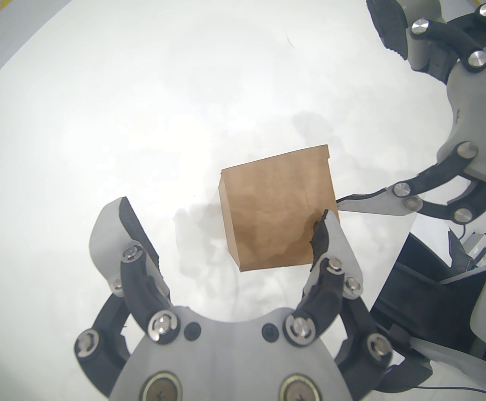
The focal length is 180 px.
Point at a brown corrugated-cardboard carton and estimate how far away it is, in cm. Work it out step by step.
Position in the image: (272, 199)
Edges: (271, 157), (288, 265)
Span in pixels = √((288 - 271)² + (265 - 157)²) = 109 px
Actual span ≈ 8.0 cm
Depth = focal length · actual span / span in pixels = 180 · 8.0 / 109 = 13.2 cm
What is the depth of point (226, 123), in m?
0.23
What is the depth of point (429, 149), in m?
0.27
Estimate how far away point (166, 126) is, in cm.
22.0
